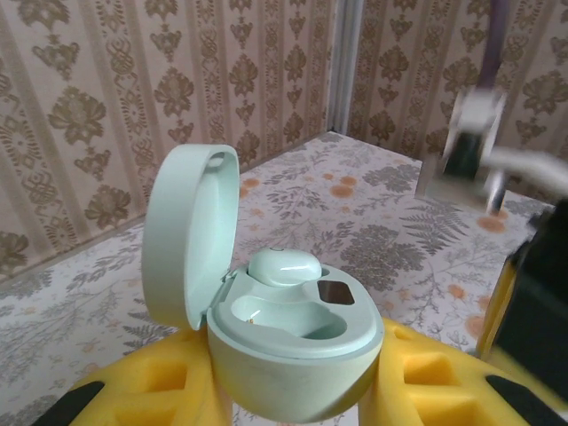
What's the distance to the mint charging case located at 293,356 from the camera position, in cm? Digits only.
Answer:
6
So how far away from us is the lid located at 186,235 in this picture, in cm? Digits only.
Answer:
6
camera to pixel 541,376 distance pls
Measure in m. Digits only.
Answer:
0.14
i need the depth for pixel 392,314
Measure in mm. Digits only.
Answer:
390
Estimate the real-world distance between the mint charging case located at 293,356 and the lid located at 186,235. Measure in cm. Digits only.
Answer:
3
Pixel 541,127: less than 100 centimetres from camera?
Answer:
yes
